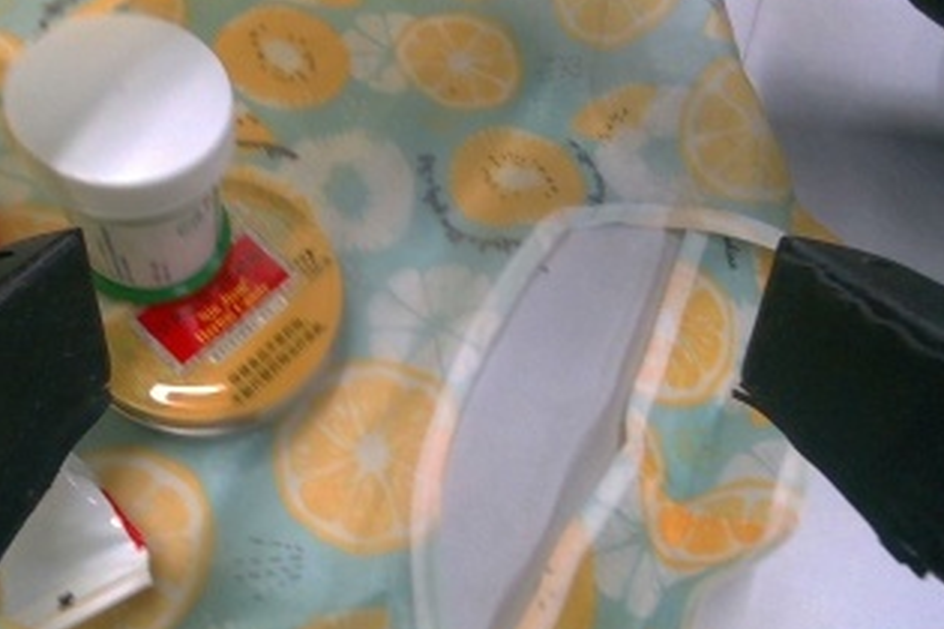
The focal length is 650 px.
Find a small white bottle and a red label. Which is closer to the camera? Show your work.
Small white bottle: pixel (118, 106), depth: about 12.1 cm
Red label: pixel (187, 321), depth: about 16.1 cm
Depths: 12.1 < 16.1
Closer to the camera: small white bottle
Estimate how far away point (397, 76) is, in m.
0.237
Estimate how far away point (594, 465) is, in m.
0.188
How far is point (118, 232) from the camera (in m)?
0.130
